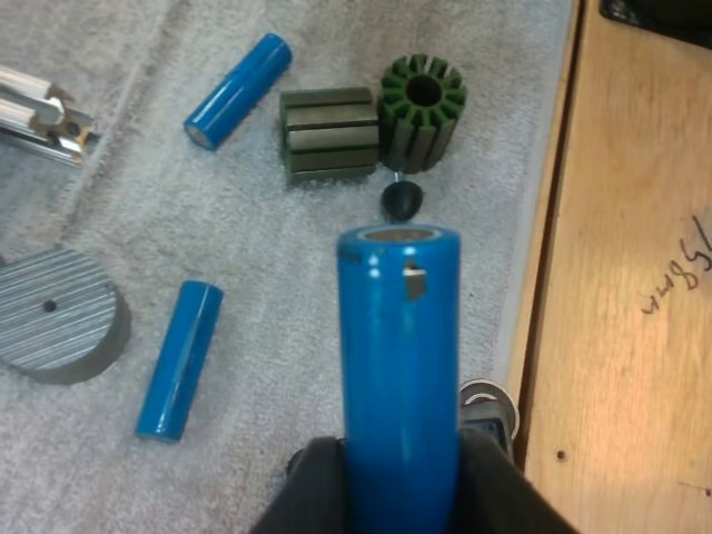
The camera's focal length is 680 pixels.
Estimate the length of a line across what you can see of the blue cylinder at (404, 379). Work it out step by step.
Real size ≈ 1.5 cm
Edge pixels: (343, 379), (457, 379)
Size in pixels = 457 - 343 = 114 px
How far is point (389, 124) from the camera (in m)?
0.310
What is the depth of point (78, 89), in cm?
33.0
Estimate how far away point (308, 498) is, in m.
0.074
